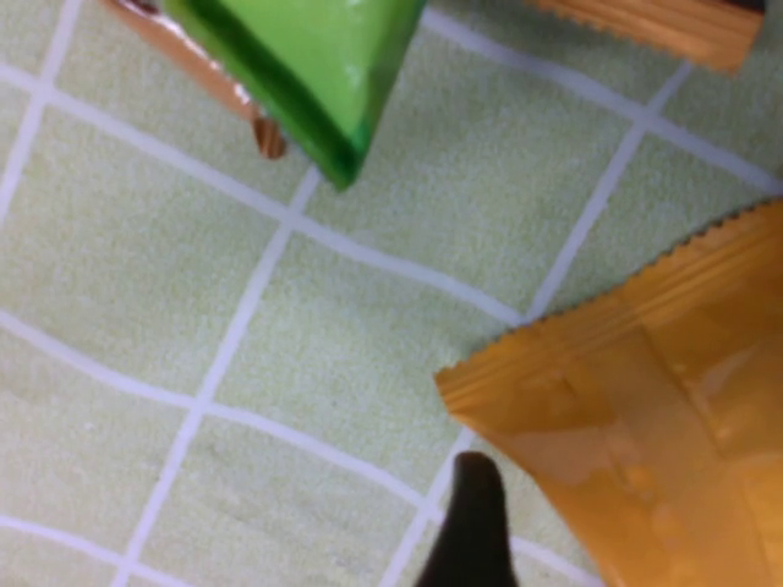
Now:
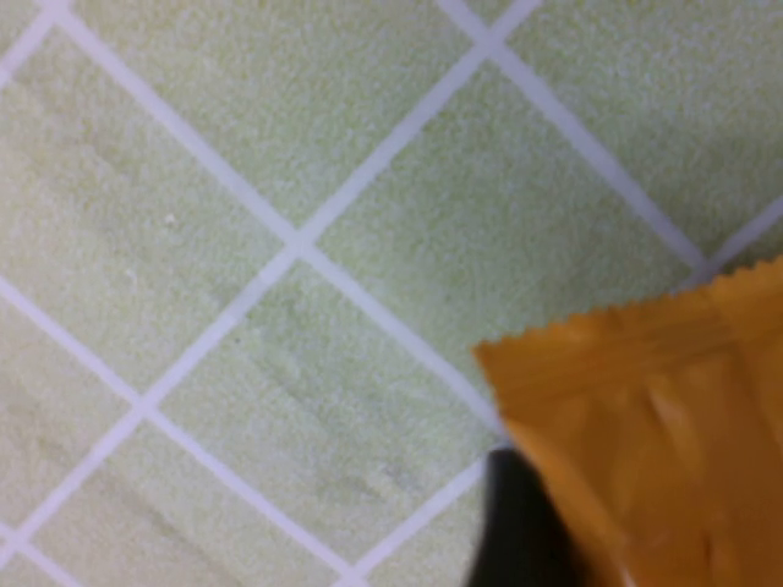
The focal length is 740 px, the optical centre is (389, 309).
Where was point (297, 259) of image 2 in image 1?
[204, 415]
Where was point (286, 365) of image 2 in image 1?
[226, 496]
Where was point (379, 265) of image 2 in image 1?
[272, 396]
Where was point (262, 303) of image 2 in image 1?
[190, 453]
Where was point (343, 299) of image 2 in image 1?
[252, 430]
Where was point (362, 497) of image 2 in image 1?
out of view
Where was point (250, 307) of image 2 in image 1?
[181, 459]
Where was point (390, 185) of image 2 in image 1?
[257, 331]
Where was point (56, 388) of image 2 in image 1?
[56, 565]
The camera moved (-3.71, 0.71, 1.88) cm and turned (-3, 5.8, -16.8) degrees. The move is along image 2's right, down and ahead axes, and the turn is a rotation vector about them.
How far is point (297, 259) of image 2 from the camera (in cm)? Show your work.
Same point in image 1: (204, 415)
Lens distortion: small
With the camera's turn undone = (204, 415) rotated by (3, -5.8, 16.8) degrees = (106, 308)
Disparity in x = 106 − 297 = -191 px
Pixels from centre = 106 − 389 = -283 px
Depth = (focal length × move right − pixels from centre × move ahead) / disparity = (740 × (-3.71) − (-283) × 1.88) / (-191) = (-2745.4 − (-532.04)) / (-191) = -2213.36 / (-191) = 11.6 cm
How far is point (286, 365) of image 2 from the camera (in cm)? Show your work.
Same point in image 1: (226, 496)
Lens distortion: small
With the camera's turn undone = (226, 496) rotated by (3, -5.8, 16.8) degrees = (105, 394)
Disparity in x = 105 − 286 = -181 px
Pixels from centre = 105 − 389 = -284 px
Depth = (focal length × move right − pixels from centre × move ahead) / disparity = (740 × (-3.71) − (-284) × 1.88) / (-181) = (-2745.4 − (-533.92)) / (-181) = -2211.48 / (-181) = 12.2 cm
